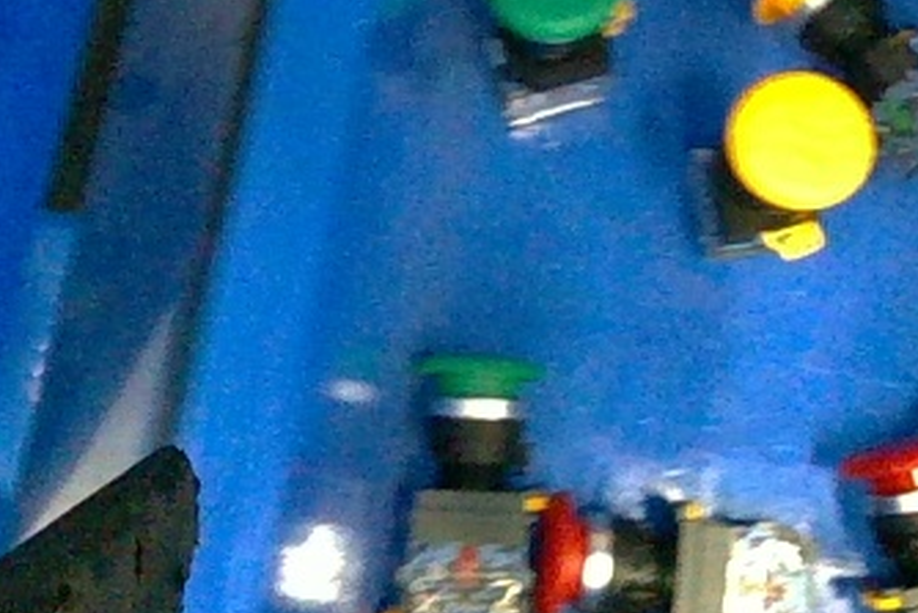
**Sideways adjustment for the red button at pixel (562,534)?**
0.4 centimetres left

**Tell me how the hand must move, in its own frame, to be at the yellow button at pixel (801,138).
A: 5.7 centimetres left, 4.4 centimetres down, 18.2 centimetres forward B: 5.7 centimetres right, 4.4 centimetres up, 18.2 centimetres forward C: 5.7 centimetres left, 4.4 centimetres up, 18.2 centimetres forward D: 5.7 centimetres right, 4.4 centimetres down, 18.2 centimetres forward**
D

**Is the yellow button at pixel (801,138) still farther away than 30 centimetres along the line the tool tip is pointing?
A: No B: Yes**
A

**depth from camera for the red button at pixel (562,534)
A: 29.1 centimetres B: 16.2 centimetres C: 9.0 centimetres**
A

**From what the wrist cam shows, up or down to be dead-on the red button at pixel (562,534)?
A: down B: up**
A

